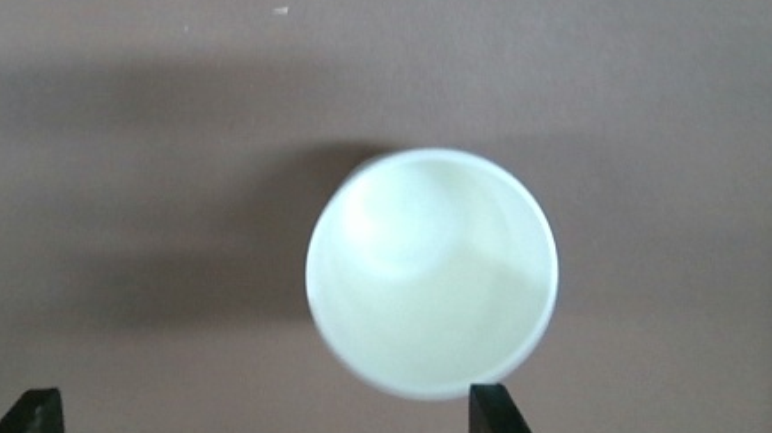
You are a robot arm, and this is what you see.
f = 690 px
Q1. I need the distance from the fingertips to the white cup. Round it. Don't use digits.
A1. Thirteen centimetres.

